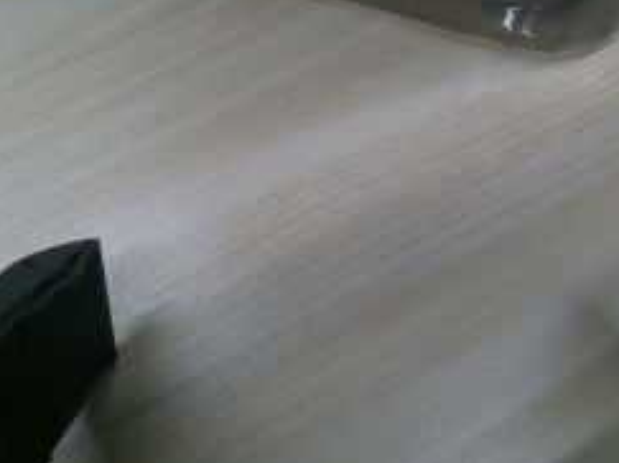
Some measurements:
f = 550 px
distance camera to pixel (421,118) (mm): 125
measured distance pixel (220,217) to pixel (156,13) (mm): 60
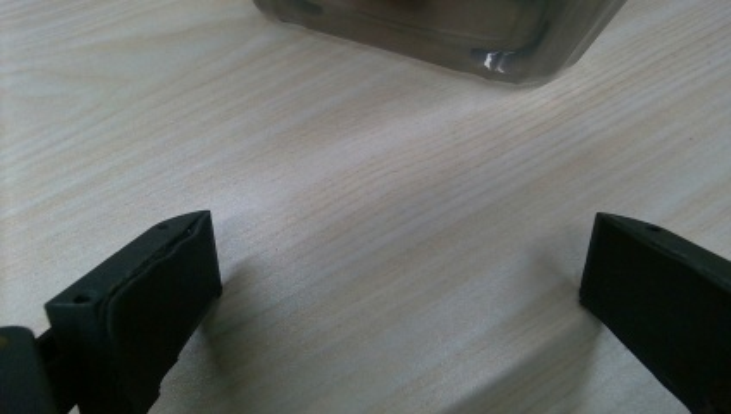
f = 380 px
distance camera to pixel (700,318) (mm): 62
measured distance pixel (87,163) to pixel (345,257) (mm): 90
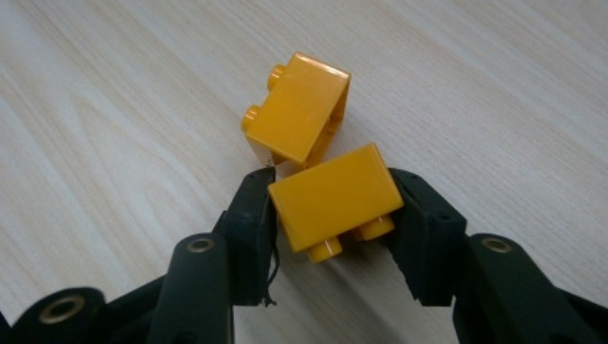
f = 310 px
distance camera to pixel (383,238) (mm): 111
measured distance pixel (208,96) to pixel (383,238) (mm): 89
